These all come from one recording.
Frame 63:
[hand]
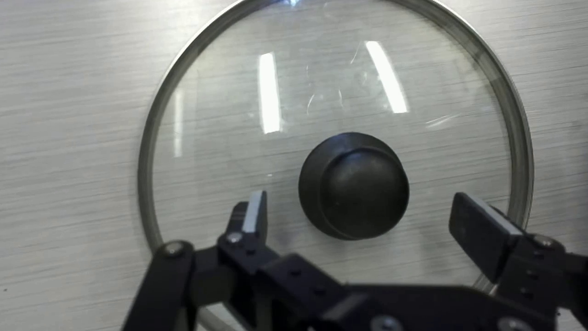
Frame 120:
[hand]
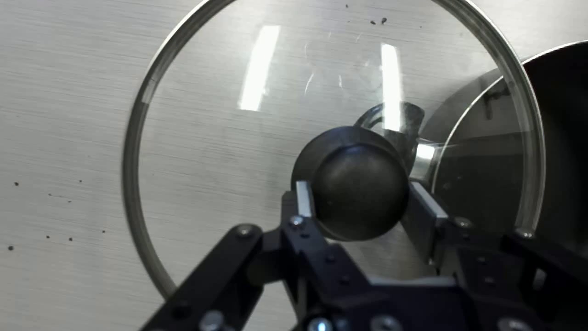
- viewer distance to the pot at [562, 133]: 0.349 metres
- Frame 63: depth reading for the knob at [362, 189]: 0.168 metres
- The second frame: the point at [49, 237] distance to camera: 0.407 metres
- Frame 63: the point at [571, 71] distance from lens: 0.232 metres
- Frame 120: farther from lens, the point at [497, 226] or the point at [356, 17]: the point at [356, 17]
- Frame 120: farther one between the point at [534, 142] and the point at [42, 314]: the point at [42, 314]
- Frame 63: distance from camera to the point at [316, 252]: 0.223 metres
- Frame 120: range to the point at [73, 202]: 0.397 metres
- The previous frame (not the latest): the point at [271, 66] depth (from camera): 0.214 metres
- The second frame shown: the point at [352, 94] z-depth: 0.367 metres
